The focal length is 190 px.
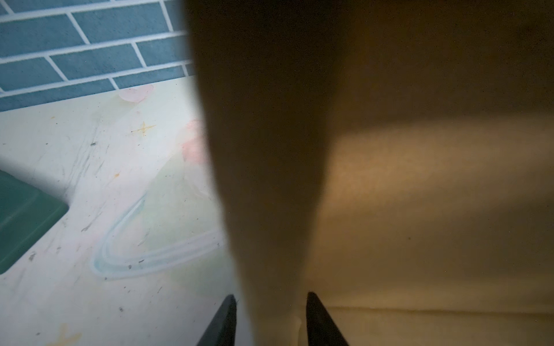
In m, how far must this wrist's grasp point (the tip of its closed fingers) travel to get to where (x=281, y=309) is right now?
0.056

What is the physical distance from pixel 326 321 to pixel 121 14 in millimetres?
431

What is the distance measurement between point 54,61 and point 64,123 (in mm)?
111

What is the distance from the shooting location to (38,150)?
0.249 metres

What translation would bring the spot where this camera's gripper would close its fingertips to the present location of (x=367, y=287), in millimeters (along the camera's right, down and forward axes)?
(74, 18, 50)

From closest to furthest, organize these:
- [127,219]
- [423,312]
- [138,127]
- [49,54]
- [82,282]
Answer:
[423,312] → [82,282] → [127,219] → [138,127] → [49,54]

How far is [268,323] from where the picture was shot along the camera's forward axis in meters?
0.136

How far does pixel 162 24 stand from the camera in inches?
12.16

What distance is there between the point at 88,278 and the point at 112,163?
12.5cm

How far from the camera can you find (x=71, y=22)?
0.914ft

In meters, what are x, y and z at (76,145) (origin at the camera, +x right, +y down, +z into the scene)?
(-0.250, -0.054, 0.252)

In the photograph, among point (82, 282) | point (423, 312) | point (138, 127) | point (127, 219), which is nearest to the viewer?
point (423, 312)

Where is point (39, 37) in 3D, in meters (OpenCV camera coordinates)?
(-0.328, -0.205, 0.280)

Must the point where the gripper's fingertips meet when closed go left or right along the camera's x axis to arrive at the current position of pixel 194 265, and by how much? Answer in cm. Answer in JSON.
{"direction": "left", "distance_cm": 6.1}

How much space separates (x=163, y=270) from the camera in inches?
6.32

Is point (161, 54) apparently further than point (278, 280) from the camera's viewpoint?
Yes

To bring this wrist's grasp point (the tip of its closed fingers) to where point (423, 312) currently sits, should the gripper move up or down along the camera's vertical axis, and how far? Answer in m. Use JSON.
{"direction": "down", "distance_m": 0.029}

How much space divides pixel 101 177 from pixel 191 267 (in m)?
0.157

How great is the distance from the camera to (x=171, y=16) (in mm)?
305

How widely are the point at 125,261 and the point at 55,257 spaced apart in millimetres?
67

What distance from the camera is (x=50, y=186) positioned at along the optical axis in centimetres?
21.5

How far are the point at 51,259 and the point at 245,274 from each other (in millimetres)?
174

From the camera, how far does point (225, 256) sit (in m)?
0.164

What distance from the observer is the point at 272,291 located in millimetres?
147

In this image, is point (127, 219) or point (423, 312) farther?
point (127, 219)

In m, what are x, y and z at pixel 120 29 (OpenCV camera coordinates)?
(-0.228, -0.230, 0.299)

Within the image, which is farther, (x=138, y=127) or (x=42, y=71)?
(x=42, y=71)
